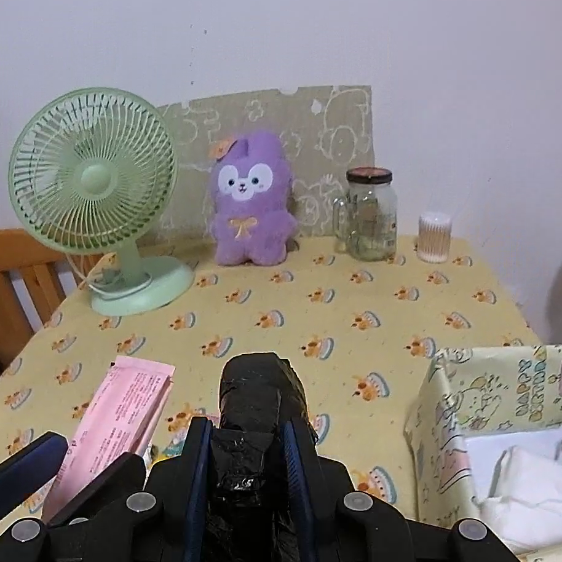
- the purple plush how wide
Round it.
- 12 cm.
